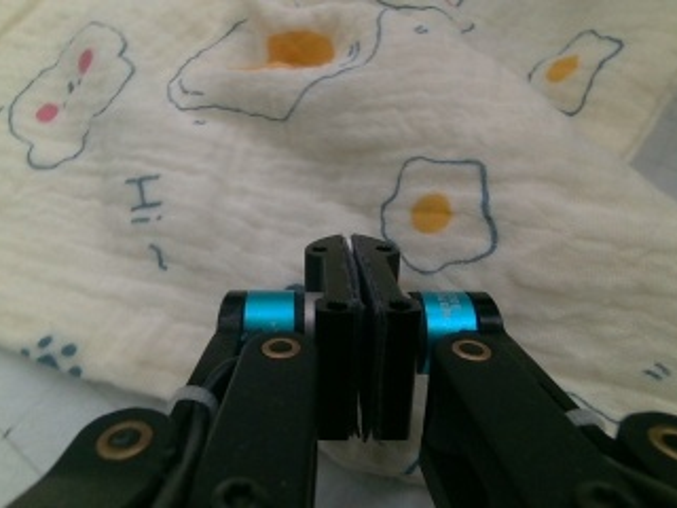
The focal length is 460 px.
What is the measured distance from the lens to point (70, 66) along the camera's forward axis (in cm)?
16.4

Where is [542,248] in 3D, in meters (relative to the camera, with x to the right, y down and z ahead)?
(0.045, -0.001, 0.105)

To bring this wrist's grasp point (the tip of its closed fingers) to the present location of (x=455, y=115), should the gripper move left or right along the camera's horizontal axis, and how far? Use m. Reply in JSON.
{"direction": "right", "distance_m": 0.028}

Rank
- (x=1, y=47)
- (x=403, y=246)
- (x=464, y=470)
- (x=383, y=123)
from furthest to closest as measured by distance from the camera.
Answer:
1. (x=1, y=47)
2. (x=383, y=123)
3. (x=403, y=246)
4. (x=464, y=470)

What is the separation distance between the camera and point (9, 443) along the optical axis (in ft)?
0.326

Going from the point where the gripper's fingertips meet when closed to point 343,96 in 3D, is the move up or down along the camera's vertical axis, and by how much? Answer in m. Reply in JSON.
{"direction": "up", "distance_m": 0.049}

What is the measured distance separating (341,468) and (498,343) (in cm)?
4.3

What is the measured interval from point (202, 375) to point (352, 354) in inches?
0.97

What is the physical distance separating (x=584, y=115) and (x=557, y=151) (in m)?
0.045

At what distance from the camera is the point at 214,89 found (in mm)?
139

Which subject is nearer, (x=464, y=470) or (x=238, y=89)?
(x=464, y=470)

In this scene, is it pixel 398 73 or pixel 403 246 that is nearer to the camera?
pixel 403 246

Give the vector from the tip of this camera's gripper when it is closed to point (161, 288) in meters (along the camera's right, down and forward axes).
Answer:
(-0.048, 0.002, 0.005)

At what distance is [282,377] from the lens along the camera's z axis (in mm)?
64

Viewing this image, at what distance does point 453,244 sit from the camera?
9.7 cm

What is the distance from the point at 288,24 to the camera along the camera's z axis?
13.8 centimetres

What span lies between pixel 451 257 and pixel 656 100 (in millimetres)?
102

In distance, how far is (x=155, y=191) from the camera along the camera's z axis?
0.429ft

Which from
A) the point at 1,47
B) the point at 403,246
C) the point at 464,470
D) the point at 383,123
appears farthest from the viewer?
the point at 1,47

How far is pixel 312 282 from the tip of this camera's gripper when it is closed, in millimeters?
22

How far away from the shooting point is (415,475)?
0.084 m

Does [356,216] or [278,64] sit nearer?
[356,216]

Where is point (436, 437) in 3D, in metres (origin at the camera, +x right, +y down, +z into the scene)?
(0.015, 0.029, 0.074)

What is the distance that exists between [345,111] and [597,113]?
80mm

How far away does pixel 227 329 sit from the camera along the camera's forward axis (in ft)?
0.260

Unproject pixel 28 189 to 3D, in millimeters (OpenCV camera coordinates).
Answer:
(-97, -20, 136)
